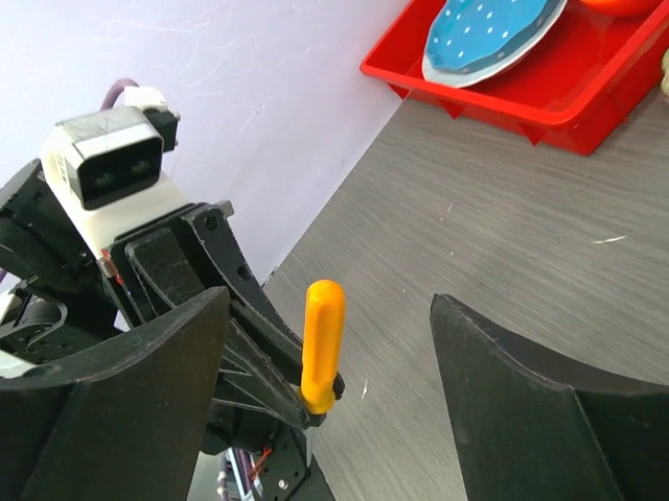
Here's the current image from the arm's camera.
nearer to lens (the spot at (253, 71) / the spot at (473, 210))	spot at (473, 210)
nearer to lens (the spot at (318, 221) / the spot at (589, 21))	spot at (589, 21)
nearer to lens (the spot at (177, 177) / the spot at (384, 243))	spot at (384, 243)
